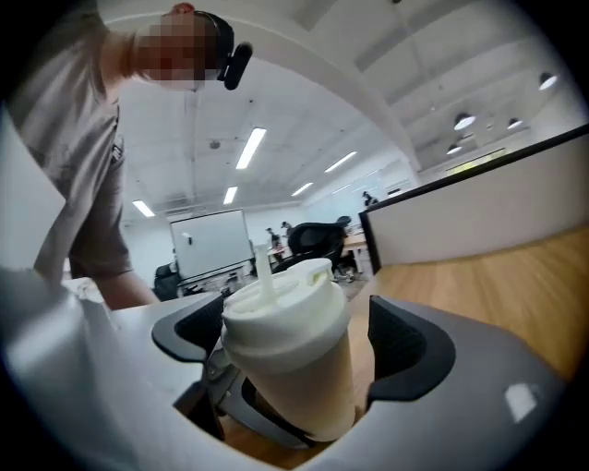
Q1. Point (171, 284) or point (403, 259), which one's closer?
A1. Point (403, 259)

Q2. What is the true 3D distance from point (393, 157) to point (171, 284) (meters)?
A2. 6.55 m

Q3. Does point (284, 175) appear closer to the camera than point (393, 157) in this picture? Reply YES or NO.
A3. NO

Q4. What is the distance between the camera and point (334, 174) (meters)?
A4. 5.47 m

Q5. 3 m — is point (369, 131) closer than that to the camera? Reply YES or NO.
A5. NO

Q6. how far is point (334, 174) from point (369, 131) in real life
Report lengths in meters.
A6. 2.16 m

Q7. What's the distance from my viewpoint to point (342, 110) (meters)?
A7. 2.78 m

